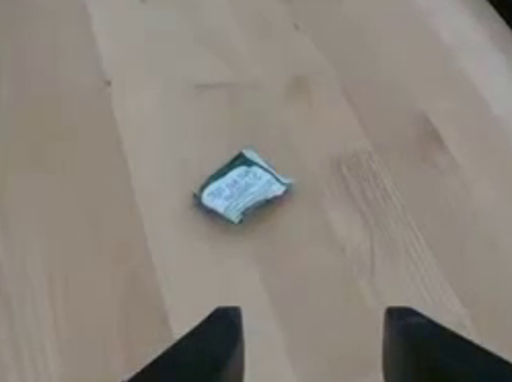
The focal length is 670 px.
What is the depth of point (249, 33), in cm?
42.8
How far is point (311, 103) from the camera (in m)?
0.395
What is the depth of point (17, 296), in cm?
28.3
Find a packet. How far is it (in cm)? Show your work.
Position in the image: (243, 189)
Edge pixels: (223, 166), (257, 208)
Apparent size = sqrt((257 - 223)**2 + (208 - 166)**2) = 54 px
Real size ~ 2.9 cm
Depth = focal length * real size / apparent size = 670 * 2.9 / 54 = 36.0 cm
